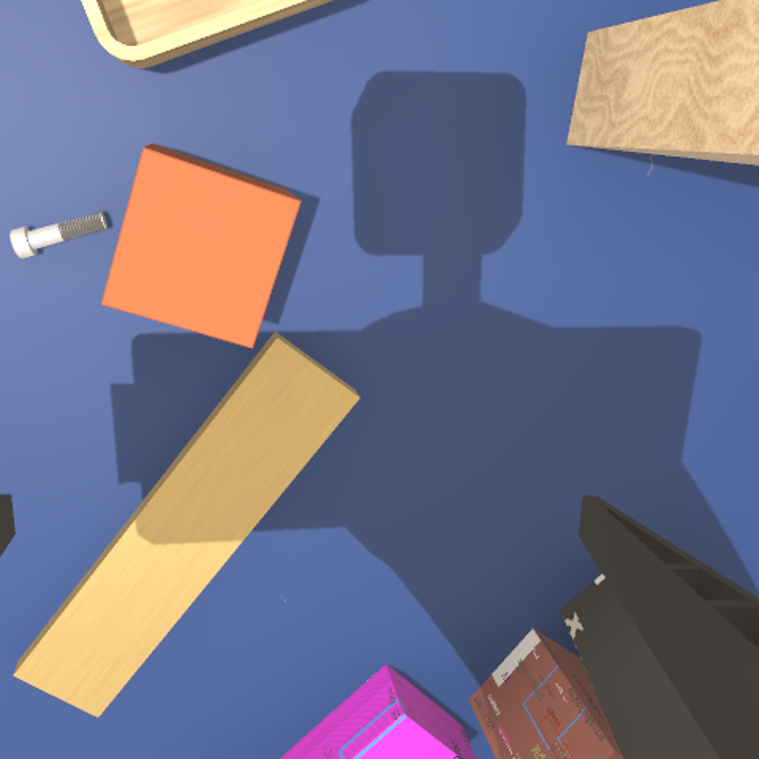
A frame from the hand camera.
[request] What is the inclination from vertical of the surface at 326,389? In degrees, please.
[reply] 90
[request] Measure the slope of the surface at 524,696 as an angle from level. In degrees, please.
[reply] 90
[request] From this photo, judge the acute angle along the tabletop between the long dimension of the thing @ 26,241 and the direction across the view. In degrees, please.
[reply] 13
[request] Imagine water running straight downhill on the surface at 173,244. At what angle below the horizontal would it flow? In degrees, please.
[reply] 0
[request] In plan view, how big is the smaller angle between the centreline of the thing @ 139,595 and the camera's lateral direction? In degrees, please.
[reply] 50
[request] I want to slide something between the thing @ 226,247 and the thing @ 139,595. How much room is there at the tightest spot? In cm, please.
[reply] 1.0
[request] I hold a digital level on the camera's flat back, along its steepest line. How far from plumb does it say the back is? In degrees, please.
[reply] 67
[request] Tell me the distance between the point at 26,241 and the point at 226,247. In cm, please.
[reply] 5.9
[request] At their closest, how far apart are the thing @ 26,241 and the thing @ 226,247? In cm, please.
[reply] 0.5
